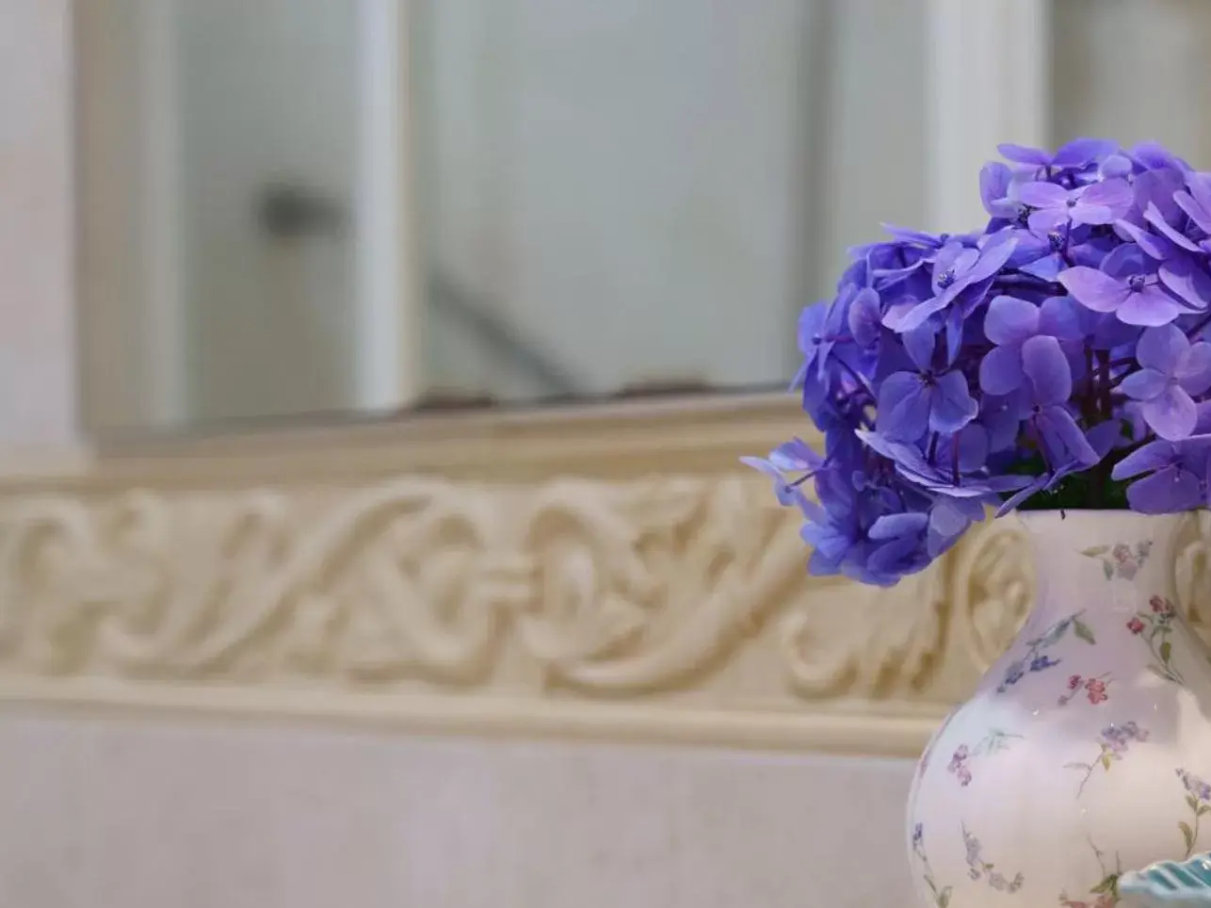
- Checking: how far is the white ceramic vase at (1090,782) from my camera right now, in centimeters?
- ~81.3 centimeters
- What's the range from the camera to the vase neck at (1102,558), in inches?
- ~33.1 inches
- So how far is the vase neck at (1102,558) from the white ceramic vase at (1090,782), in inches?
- ~2.5 inches
